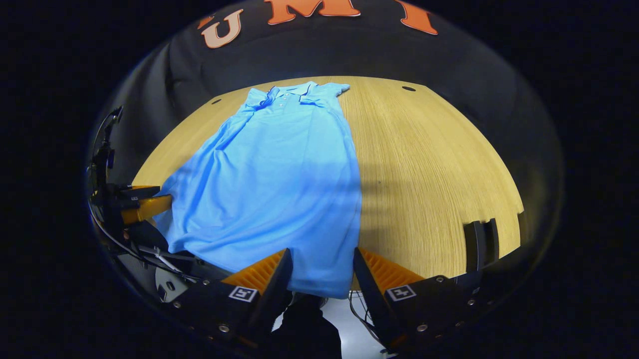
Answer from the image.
Seen from the camera, the shirt near (279, 169) lies at a depth of 20.4 cm.
Seen from the camera, the collar near (287, 92) lies at a depth of 40.4 cm.
Seen from the camera, pixel (343, 206) lies at a depth of 16.1 cm.
Seen from the camera, pixel (405, 226) lies at a depth of 14.2 cm.
Seen from the camera, pixel (297, 111) lies at a depth of 30.5 cm.
Seen from the camera, pixel (326, 182) lies at a depth of 18.1 cm.
Of pixel (206, 148) and pixel (222, 209), the more distant from the viewpoint is pixel (206, 148).
